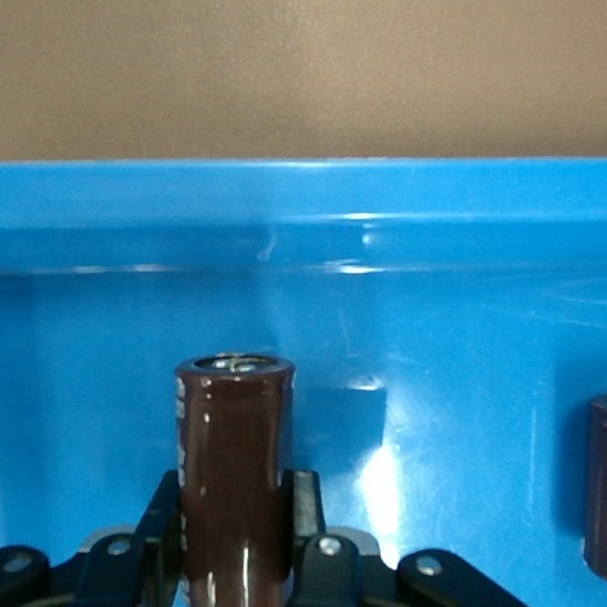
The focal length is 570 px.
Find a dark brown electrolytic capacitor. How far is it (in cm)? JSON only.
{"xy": [235, 396], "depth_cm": 12.3}
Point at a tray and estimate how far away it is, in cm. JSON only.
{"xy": [2, 312], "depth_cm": 15.0}
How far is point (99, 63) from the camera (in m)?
0.150
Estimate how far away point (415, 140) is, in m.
0.155
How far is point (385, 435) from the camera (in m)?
0.159
